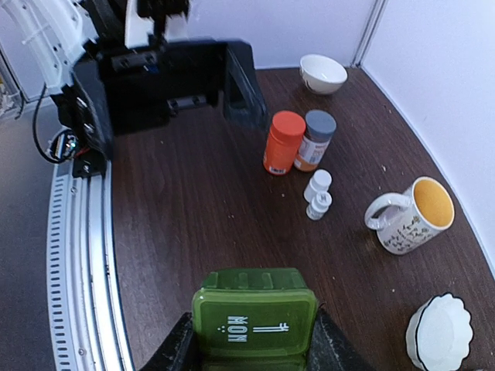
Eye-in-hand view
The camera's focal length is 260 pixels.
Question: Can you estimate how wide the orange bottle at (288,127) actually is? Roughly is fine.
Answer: ~5 centimetres

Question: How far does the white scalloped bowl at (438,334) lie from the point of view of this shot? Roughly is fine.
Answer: ~31 centimetres

